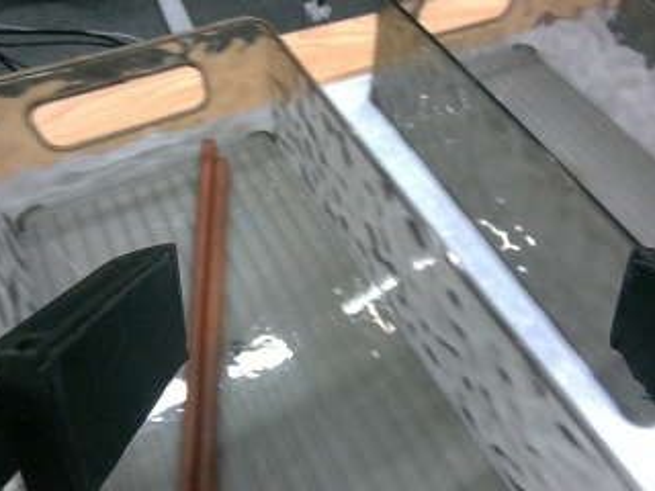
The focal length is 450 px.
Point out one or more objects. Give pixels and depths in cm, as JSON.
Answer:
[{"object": "chopsticks", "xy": [207, 307], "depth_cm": 21.4}]

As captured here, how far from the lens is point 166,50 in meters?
0.217

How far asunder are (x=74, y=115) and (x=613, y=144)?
347 mm

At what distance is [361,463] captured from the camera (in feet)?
0.608

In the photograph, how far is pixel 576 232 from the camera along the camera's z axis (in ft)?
0.594

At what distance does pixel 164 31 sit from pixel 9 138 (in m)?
1.353

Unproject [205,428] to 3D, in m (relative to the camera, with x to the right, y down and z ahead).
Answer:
(-0.050, 0.076, 0.188)

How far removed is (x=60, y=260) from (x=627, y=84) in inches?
14.25

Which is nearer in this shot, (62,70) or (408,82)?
(62,70)

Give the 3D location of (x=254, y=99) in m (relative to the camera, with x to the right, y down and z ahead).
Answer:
(-0.042, -0.086, 0.264)

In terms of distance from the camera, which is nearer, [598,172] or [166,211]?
[166,211]

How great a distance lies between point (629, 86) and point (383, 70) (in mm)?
169

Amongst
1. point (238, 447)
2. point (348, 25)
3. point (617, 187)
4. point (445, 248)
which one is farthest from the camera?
point (348, 25)

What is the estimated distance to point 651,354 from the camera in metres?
0.073

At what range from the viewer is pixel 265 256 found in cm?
23.7

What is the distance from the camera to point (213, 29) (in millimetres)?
220

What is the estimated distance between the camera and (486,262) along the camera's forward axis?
0.241m

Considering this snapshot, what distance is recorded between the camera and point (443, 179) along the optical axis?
262 millimetres
